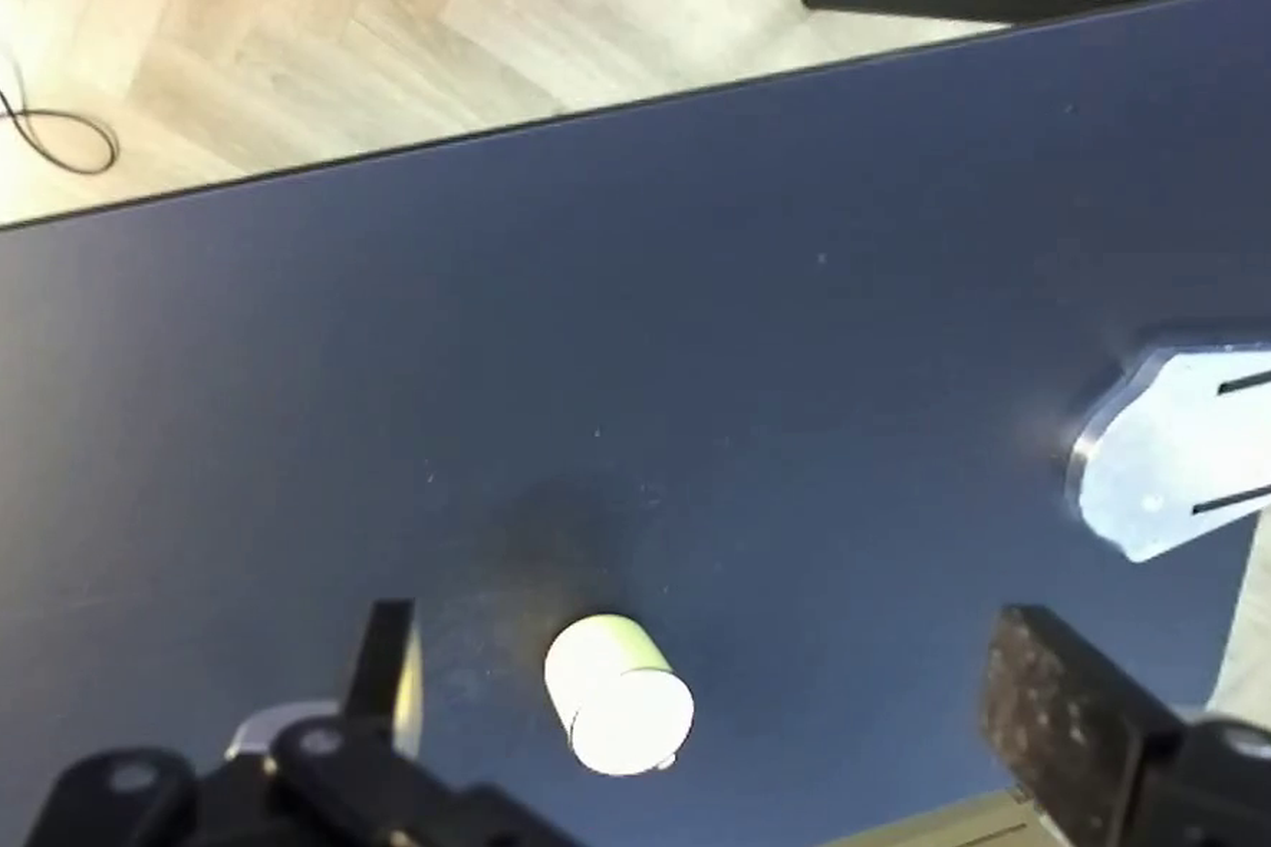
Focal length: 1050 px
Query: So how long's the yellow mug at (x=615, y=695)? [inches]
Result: 4.8 in
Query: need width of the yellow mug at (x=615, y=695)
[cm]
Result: 8.5 cm
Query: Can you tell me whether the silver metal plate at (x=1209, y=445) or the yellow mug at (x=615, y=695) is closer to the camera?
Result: the yellow mug
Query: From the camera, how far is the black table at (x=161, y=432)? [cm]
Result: 65.8 cm
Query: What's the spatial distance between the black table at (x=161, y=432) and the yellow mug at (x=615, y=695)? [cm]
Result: 34.8 cm
